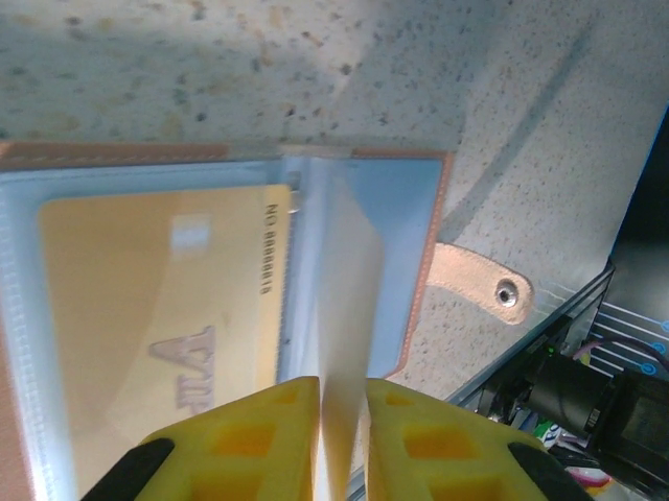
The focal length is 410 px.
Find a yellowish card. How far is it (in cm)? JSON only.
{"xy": [165, 281], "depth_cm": 9.0}
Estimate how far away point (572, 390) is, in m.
0.35
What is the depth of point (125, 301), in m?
0.09
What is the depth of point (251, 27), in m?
0.09
